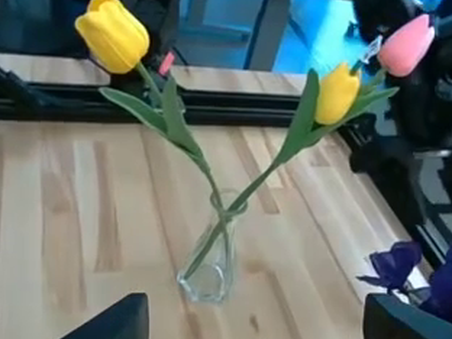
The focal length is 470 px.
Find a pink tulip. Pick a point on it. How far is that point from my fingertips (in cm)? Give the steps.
Where the fingertips would meet: pixel (269, 317), depth ≈ 10.9 cm
Pink tulip: pixel (409, 42), depth ≈ 37.0 cm
Ahead = object depth - fingertip depth = 37.0 - 10.9 = 26.1 cm
Right of the fingertips ≈ 13.6 cm
Down from the fingertips ≈ -17.2 cm
Total distance = sqrt(ahead^2 + right^2 + down^2) = sqrt(26.1^2 + 13.6^2 + (-17.2)^2) = 34.1 cm
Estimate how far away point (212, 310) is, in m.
0.51
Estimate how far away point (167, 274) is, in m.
0.53
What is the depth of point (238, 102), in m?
0.79
